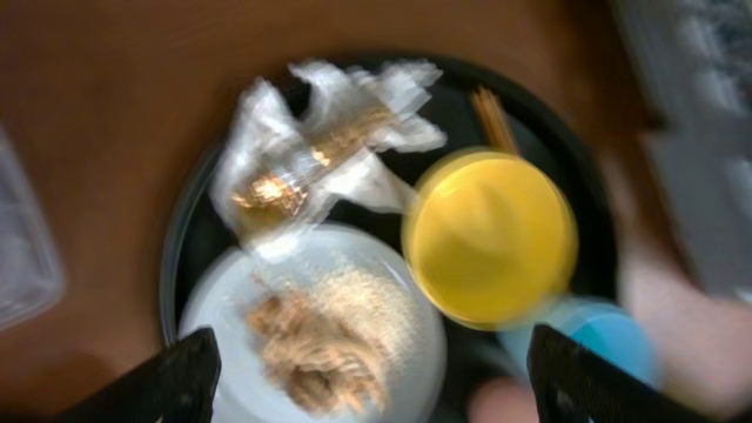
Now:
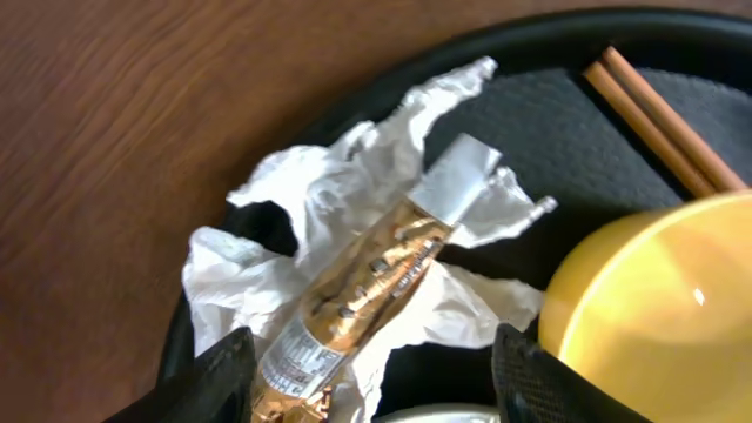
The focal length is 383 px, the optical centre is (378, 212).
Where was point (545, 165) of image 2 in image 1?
[441, 132]
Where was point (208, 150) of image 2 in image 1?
[271, 53]
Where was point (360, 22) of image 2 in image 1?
[377, 26]
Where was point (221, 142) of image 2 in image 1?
[280, 52]
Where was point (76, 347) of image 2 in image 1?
[137, 131]
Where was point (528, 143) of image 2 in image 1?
[436, 119]
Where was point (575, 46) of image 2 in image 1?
[470, 80]
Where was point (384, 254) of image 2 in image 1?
[359, 120]
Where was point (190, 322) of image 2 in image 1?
[233, 132]
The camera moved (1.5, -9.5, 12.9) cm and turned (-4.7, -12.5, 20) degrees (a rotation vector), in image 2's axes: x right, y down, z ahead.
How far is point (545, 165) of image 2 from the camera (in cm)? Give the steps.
Same point in image 1: (441, 132)
Lens distortion: small
Without the rotation = (441, 132) rotated by (4.7, 12.5, -20) degrees = (492, 60)
Disparity in y = 60 - 165 = -105 px
Pixels from centre = 60 - 212 = -152 px
Depth = (focal length * move down - pixels from centre * move ahead) / disparity = (383 * (-9.5) - (-152) * 12.9) / (-105) = (-3638.5 - (-1960.8)) / (-105) = -1677.7 / (-105) = 16.0 cm
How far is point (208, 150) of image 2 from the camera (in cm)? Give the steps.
Same point in image 1: (271, 53)
Lens distortion: small
Without the rotation = (271, 53) rotated by (4.7, 12.5, -20) degrees = (302, 56)
Disparity in x = 302 - 208 = 94 px
Pixels from centre = 302 - 378 = -76 px
Depth = (focal length * move right - pixels from centre * move ahead) / disparity = (383 * 1.5 - (-76) * 12.9) / 94 = (574.5 - (-980.4)) / 94 = 1554.9 / 94 = 16.5 cm
